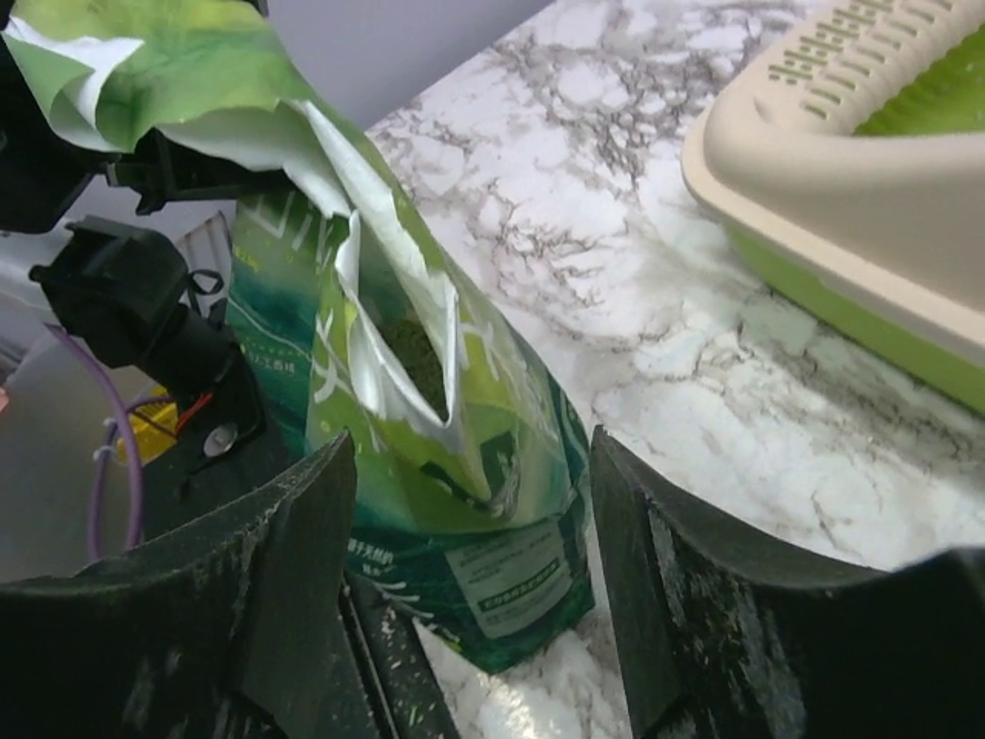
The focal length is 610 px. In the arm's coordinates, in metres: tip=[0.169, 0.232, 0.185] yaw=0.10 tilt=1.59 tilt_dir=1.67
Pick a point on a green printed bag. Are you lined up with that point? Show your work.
Green printed bag: at (367, 334)
Where the gripper would land, going straight down: (472, 452)
Error right in the image ≈ -0.012 m
Error up in the image ≈ 0.014 m
Image right, in the arm's axes = (cos(yaw), sin(yaw)) = (cos(0.10), sin(0.10)) = (0.995, 0.100)
Image up, in the arm's axes = (-sin(yaw), cos(yaw)) = (-0.100, 0.995)
Move = error right × image right + error up × image up = -0.012 × (0.995, 0.100) + 0.014 × (-0.100, 0.995) = (-0.013, 0.013) m
Target = tip + move = (0.169, 0.232) + (-0.013, 0.013) = (0.156, 0.245) m
Length of the move = √((-0.013)² + 0.013²) = 0.018 m
Lined up (within 0.02 m)? 0.018 < 0.02, so yes
